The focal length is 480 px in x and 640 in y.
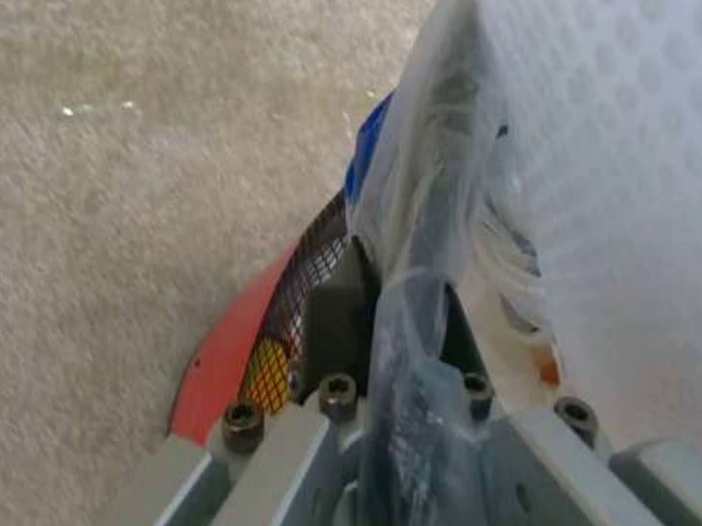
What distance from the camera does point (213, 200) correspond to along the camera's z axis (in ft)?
1.178

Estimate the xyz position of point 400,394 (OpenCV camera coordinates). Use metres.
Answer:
(0.010, 0.020, 0.097)

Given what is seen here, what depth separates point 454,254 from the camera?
0.115 m

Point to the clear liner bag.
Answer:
(409, 336)

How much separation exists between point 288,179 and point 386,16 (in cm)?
22.4

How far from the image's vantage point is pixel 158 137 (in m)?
0.344

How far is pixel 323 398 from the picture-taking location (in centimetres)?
9.6

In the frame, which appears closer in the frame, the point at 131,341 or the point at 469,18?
the point at 469,18

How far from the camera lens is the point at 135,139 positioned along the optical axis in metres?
0.333

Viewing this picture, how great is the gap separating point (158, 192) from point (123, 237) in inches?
1.44

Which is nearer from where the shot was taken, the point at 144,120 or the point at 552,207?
the point at 552,207

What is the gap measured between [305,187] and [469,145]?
306mm

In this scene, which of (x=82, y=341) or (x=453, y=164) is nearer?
(x=453, y=164)

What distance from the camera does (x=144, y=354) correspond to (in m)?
0.304

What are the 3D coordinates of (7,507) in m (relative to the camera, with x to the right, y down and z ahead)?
(-0.183, 0.098, 0.243)

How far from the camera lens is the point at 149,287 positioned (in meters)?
0.316

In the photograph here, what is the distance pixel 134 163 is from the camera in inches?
12.94

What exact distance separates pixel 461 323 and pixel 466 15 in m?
0.057
